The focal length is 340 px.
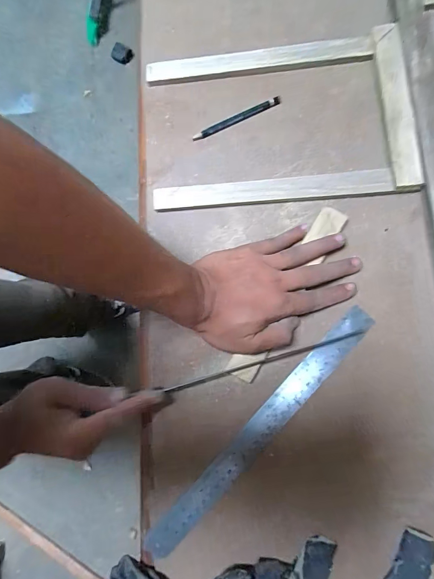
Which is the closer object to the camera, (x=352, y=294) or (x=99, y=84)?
(x=352, y=294)

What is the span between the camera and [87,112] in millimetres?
1310

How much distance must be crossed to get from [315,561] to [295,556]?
0.063 ft

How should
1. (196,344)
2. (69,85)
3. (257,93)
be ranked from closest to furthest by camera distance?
(196,344) < (257,93) < (69,85)

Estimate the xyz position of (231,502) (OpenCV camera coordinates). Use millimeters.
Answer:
(15, 217, 349)

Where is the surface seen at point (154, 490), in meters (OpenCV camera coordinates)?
(-0.063, 0.204, 0.348)

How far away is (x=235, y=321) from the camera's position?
0.328 meters

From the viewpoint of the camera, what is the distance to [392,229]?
0.373 m

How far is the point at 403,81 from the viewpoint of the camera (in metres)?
0.382

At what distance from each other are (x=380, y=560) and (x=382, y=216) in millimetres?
342

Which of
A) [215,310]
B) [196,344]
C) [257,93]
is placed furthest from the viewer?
[257,93]

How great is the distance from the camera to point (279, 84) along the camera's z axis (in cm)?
41.4

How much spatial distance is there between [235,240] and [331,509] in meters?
0.291

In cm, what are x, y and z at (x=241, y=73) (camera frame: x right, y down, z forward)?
(3.0, -26.5, 41.8)

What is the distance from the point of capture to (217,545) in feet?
1.120

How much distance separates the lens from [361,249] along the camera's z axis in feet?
1.229

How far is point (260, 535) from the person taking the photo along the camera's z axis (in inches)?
13.40

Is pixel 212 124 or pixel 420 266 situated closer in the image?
pixel 420 266

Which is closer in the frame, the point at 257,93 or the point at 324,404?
the point at 324,404

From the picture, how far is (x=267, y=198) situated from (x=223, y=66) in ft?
0.583

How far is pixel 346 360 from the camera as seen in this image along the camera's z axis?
14.10 inches

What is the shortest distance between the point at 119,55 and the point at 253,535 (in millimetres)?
1566

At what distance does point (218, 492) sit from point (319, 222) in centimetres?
30.2
